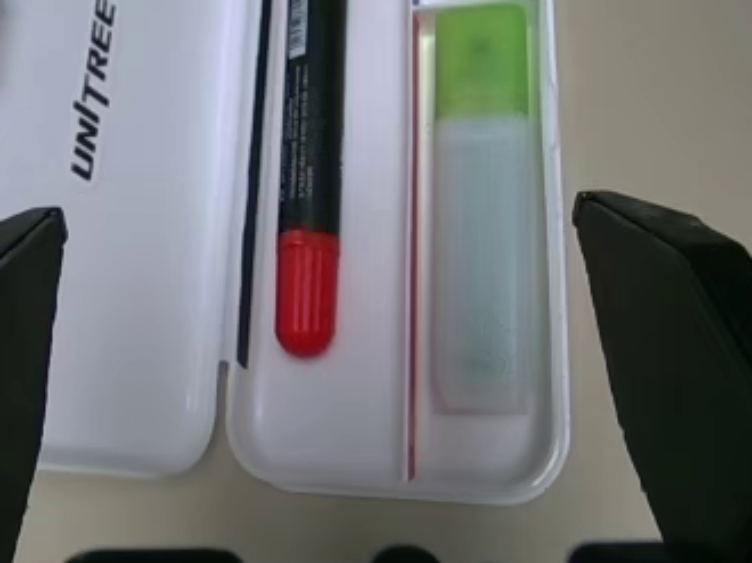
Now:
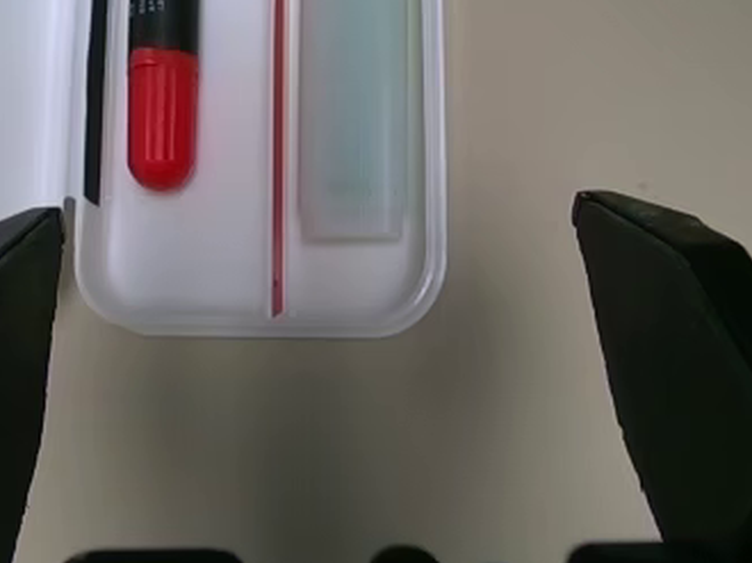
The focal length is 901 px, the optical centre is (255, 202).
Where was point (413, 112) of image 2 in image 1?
[537, 296]
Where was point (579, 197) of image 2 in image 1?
on the gripper
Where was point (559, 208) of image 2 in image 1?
hidden
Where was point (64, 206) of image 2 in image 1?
[218, 369]
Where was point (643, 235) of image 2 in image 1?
on the gripper
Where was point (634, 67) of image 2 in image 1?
hidden
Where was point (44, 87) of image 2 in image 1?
[203, 262]
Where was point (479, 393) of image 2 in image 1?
out of view
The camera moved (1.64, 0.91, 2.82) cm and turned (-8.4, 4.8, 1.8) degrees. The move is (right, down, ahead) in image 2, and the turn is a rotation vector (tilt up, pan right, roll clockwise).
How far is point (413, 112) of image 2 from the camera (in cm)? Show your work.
Match in image 1: (537, 296)
Lens distortion: small
With the camera's turn undone = (537, 296) rotated by (8.4, -4.8, -1.8) degrees = (456, 155)
Shift in x = 456 - 413 = 43 px
Pixels from centre = 456 - 255 = 201 px
Depth = (focal length · move right - pixels from centre · move ahead) / shift = (901 · 1.64 - 201 · 2.82) / 43 = (1477.64 - 566.82) / 43 = 910.82 / 43 = 21.2 cm
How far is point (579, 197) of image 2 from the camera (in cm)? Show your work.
Match in image 1: it moves with the camera, so can't triangulate
Depth by eye ≈ 11.9 cm
